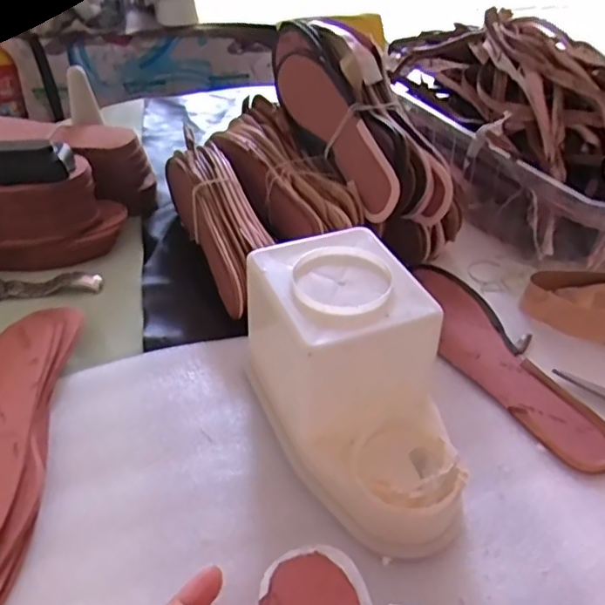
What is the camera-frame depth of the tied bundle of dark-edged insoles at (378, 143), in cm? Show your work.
Edges: (286, 21), (430, 260)
Actual size across the line of sight ≈ 28.5 cm
Apparent size = √((430 − 286)² + (260 − 21)²) = 279 px
Focal length ≈ 600 px
Depth = focal length × actual size / apparent size = 600 × 28.5 / 279 = 61.3 cm
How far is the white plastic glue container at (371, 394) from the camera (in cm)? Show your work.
Edges: (343, 230), (392, 557)
Actual size across the line of sight ≈ 22.0 cm
Apparent size = √((392 − 343)² + (557 − 230)²) = 331 px
Depth = focal length × actual size / apparent size = 600 × 22.0 / 331 = 39.9 cm
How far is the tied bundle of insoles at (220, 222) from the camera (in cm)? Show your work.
Edges: (168, 160), (244, 311)
Actual size across the line of sight ≈ 16.6 cm
Apparent size = √((244 − 168)² + (311 − 160)²) = 169 px
Depth = focal length × actual size / apparent size = 600 × 16.6 / 169 = 58.9 cm
